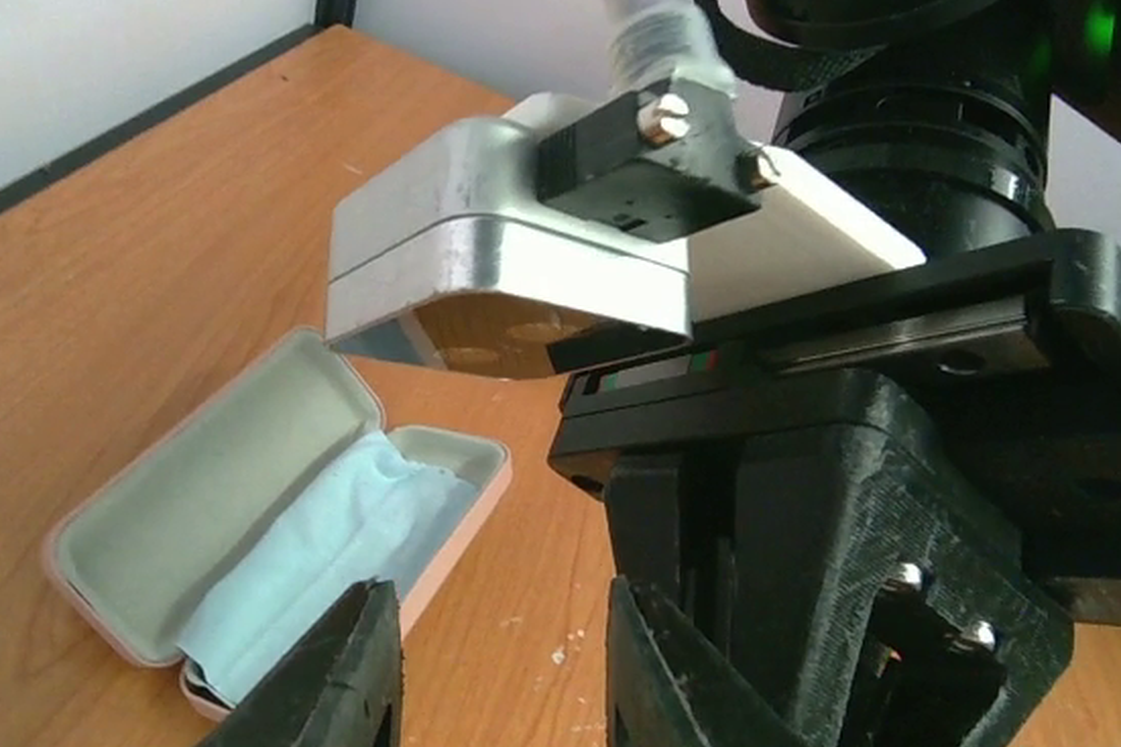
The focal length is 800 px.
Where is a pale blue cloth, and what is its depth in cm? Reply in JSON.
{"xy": [379, 511], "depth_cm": 36.2}
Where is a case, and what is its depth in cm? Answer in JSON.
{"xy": [139, 552], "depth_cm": 32.0}
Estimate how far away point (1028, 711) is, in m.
0.124
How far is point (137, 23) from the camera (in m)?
0.553
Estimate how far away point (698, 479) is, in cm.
13.3
